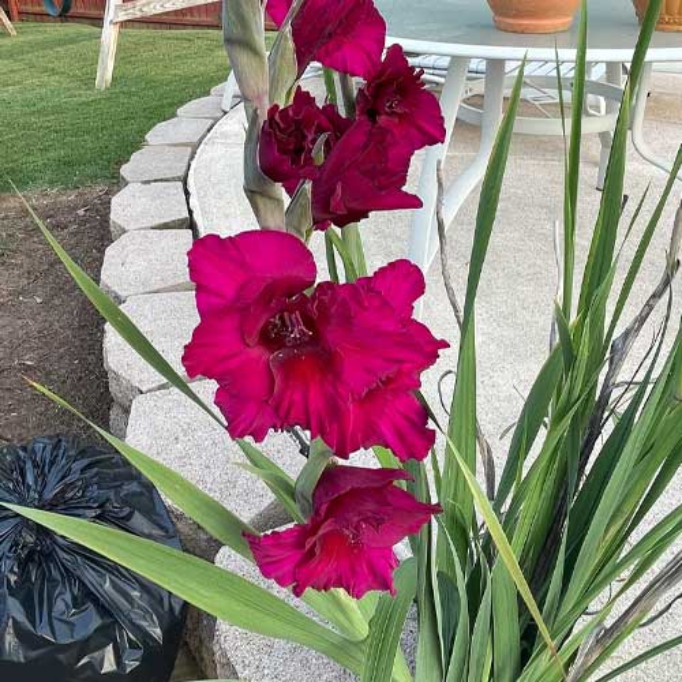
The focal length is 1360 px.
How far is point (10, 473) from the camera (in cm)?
212.7
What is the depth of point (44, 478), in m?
2.123
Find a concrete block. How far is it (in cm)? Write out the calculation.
Position in the image: (161, 333)
Edge pixels: (113, 398), (182, 292)
Size in the image = √((182 − 113)² + (398 − 292)²) = 126 px
Real size ≈ 24.0 cm
Distance = focal length × real size / size in the image = 1360 × 24.0 / 126 = 259.0 cm
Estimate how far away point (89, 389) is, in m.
2.815
